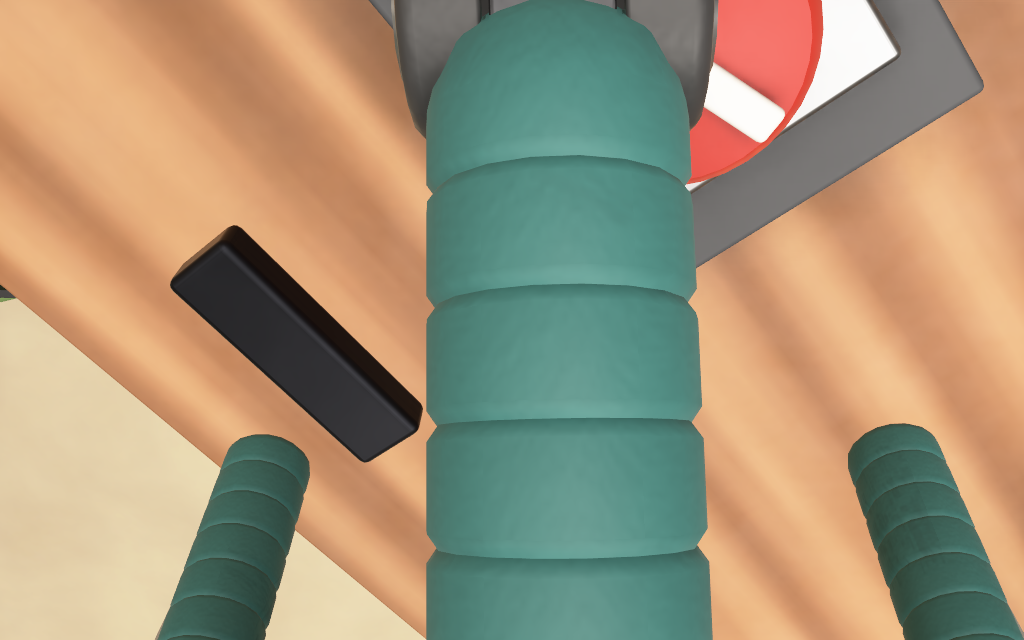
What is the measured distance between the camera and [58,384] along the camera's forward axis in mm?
1422

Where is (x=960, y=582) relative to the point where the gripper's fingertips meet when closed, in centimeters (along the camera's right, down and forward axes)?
(5.0, 3.5, -1.1)

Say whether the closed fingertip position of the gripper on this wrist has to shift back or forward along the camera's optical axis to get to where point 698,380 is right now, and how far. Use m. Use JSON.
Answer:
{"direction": "back", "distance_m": 0.088}

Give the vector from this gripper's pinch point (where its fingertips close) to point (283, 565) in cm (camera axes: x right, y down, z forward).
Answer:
(-4.2, 3.8, 0.7)

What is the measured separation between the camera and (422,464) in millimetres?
348

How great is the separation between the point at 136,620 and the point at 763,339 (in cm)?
168.2

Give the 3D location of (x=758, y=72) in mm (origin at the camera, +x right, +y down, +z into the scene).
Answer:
(48, -48, 182)

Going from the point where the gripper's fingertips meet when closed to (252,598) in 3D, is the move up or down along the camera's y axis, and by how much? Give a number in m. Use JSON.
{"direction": "down", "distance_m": 0.040}

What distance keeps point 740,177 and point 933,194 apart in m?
0.088

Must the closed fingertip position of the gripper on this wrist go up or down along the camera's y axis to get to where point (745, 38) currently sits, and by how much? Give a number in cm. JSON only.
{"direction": "up", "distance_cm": 5.3}

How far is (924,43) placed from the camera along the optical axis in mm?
208

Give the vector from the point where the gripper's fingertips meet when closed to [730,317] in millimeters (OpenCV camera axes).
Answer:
(64, 0, 174)

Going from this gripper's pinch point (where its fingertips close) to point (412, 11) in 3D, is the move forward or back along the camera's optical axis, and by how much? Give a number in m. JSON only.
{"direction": "back", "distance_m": 0.087}

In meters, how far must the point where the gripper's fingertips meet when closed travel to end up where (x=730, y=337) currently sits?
0.190

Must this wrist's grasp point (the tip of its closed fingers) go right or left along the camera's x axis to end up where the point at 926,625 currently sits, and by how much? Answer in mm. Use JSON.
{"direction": "right", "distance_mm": 45}

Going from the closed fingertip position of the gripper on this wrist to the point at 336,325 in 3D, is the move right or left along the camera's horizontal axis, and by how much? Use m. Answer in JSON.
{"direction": "left", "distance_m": 0.046}

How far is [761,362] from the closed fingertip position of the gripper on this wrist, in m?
0.198

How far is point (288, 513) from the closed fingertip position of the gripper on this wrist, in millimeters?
53

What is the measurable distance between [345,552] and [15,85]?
8.14 inches

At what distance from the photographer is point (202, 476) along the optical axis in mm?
1506
